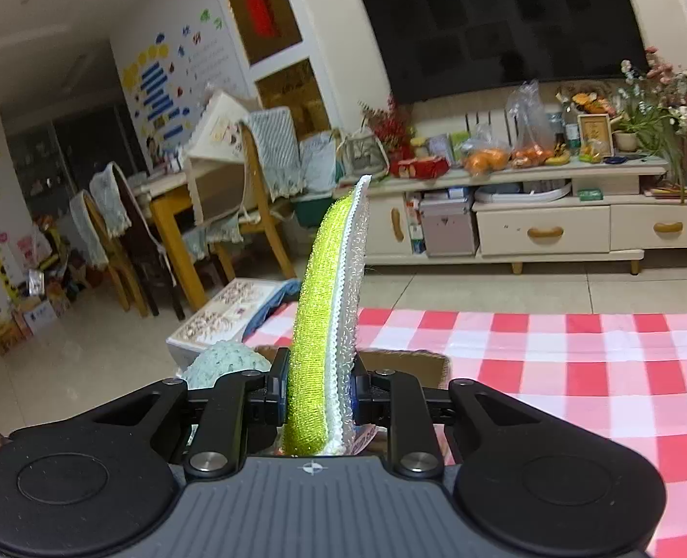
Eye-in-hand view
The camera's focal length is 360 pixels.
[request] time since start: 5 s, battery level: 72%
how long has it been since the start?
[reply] it's been 5 seconds since the start.
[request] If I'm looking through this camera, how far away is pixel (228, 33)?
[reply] The distance from the camera to pixel (228, 33) is 5.3 ft.
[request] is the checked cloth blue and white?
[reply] no, it's pinkish red and white
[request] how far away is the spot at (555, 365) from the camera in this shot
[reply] The camera is separated from the spot at (555, 365) by 1.0 ft.
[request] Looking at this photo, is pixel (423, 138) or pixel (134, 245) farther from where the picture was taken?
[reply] From the camera's viewpoint, the farther of pixel (423, 138) and pixel (134, 245) is pixel (134, 245).
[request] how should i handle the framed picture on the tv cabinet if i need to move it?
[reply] lift it gently by the sides of its frame and keep it clear of the plants and other things around it.
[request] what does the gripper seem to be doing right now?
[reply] it seems to be picking up or moving a soft-looking pad that it's holding between its jaws.
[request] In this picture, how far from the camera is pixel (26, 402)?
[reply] Measured from the camera, pixel (26, 402) is 4.2 ft away.
